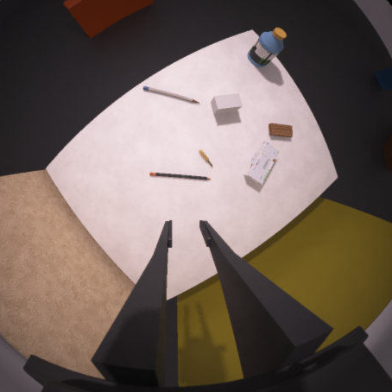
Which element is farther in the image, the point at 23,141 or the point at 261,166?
the point at 23,141

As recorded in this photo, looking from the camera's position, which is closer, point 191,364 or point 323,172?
point 191,364

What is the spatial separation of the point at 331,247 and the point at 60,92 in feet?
6.005

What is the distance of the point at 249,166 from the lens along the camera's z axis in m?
0.437

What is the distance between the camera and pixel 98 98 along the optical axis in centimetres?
100.4

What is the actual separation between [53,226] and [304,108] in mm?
761

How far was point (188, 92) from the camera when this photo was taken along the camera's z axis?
1.285 feet

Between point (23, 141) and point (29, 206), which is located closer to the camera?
point (29, 206)

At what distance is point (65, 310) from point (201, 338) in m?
0.404

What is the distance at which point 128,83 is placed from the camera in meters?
1.014

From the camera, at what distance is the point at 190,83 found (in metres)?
0.387

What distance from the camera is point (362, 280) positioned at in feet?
0.914

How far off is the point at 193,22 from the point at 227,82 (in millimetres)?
1210

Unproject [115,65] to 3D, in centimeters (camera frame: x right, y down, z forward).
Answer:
(-54.8, -95.1, 96.9)

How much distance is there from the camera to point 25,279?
188mm

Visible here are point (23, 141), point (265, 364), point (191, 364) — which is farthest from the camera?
point (23, 141)

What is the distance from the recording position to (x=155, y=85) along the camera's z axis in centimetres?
37.9

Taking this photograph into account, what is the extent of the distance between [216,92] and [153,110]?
0.532ft

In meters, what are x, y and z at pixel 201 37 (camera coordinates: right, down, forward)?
(0.080, -1.198, 0.991)

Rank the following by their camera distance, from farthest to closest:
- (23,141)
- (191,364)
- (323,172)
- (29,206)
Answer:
1. (23,141)
2. (323,172)
3. (191,364)
4. (29,206)

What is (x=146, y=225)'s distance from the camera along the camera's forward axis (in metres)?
0.446

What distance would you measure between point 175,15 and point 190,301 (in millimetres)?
1890

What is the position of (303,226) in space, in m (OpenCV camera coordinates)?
(0.422, 0.116, 0.610)
